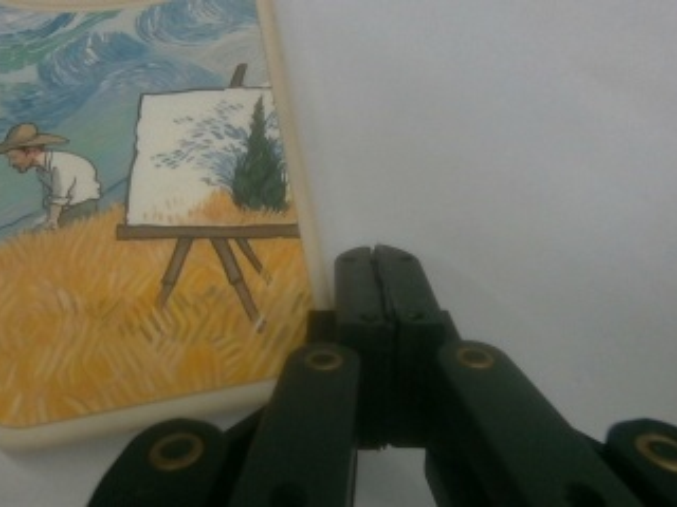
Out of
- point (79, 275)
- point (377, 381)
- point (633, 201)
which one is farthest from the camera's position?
point (633, 201)

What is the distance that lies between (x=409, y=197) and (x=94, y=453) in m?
0.093

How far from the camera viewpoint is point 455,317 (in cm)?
11.6

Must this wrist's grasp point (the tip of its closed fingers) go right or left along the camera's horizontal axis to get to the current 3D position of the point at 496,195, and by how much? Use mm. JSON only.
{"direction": "right", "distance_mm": 37}

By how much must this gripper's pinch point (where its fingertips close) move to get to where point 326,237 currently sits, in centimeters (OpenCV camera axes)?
(-1.0, -1.1, 0.8)

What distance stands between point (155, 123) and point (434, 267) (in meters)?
0.077

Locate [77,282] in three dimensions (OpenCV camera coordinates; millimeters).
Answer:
(-62, 7, 107)

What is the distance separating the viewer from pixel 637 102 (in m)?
0.143

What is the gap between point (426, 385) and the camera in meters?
0.073

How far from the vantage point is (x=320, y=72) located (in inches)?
5.44

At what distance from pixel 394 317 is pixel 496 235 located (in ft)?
0.199

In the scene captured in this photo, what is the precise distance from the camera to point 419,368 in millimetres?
75

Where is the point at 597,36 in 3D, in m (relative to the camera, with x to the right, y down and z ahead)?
(0.085, -0.071, 0.151)

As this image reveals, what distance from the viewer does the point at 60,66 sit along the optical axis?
0.374ft

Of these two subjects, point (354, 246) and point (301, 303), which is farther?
point (354, 246)

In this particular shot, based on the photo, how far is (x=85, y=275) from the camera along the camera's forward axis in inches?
4.23

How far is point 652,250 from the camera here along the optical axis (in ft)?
0.413

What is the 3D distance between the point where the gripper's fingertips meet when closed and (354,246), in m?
0.011

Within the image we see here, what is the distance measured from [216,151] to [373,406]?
0.082 meters

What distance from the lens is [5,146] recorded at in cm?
11.0

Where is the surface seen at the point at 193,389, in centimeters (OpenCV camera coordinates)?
(-2.6, 2.4, 8.1)

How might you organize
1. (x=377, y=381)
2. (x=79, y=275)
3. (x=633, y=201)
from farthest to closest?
(x=633, y=201) > (x=79, y=275) > (x=377, y=381)

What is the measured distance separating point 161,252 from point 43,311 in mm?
30

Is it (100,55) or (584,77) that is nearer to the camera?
(100,55)

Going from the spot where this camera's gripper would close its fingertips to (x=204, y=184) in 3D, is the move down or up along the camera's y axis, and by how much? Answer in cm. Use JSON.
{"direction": "up", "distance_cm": 2.5}
